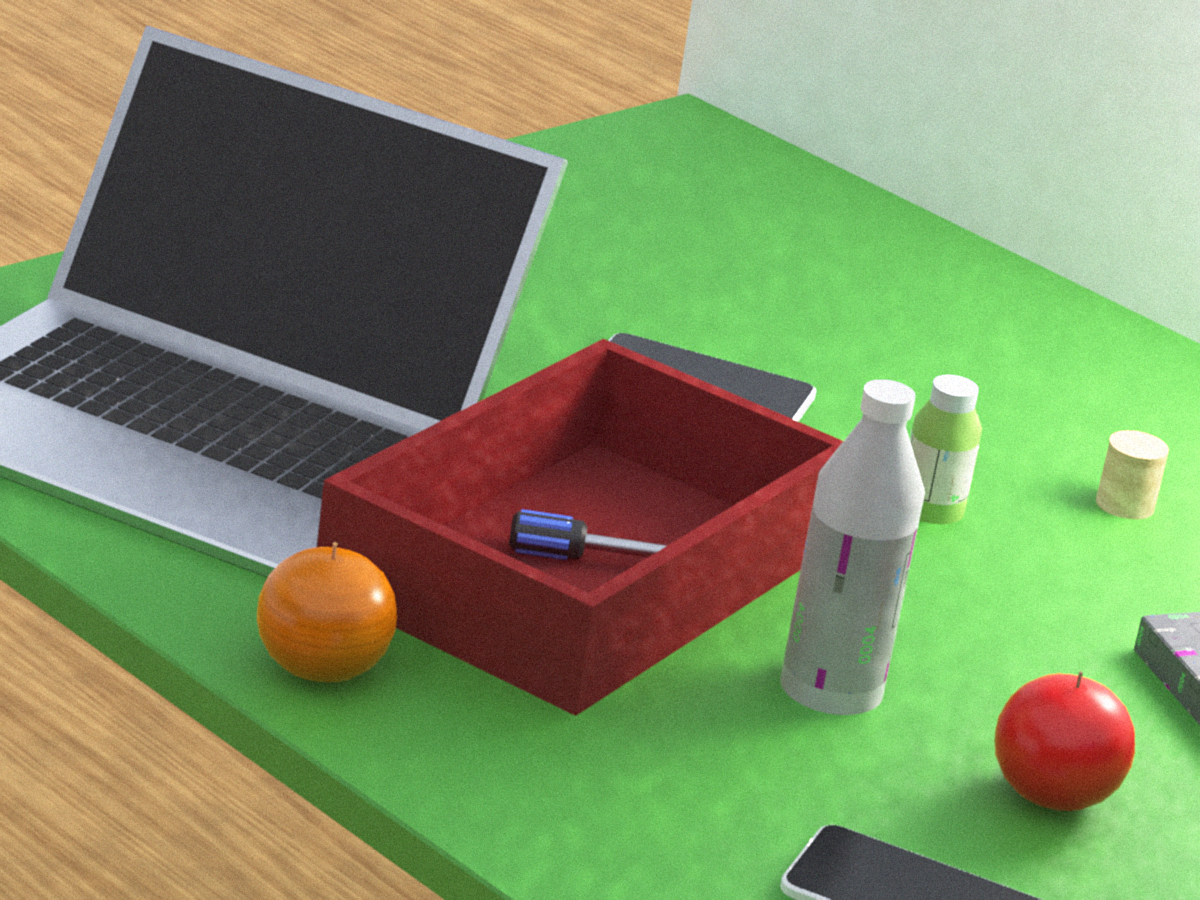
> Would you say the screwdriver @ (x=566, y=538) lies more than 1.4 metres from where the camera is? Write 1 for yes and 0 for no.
1
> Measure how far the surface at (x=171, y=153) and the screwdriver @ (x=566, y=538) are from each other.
About 0.43 metres
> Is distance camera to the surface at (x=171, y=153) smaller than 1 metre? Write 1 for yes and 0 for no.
0
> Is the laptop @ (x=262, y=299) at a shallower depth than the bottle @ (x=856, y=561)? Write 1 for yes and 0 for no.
0
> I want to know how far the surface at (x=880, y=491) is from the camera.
About 2.01 metres
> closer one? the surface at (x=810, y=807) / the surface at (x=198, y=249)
The surface at (x=810, y=807)
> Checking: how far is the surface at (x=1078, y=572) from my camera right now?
About 2.28 metres
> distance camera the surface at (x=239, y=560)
About 2.13 metres
